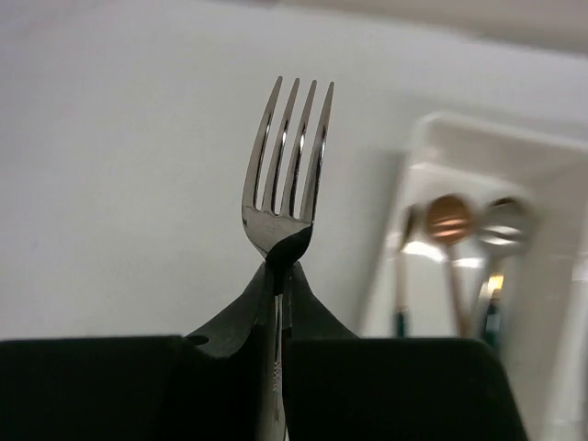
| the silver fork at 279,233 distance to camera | 14 cm |
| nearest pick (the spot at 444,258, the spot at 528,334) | The spot at 528,334 |
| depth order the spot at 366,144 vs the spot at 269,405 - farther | The spot at 366,144 |
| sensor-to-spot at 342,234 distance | 37 cm |
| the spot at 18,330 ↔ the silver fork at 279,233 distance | 42 cm |
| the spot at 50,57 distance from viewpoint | 44 cm |
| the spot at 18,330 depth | 41 cm |
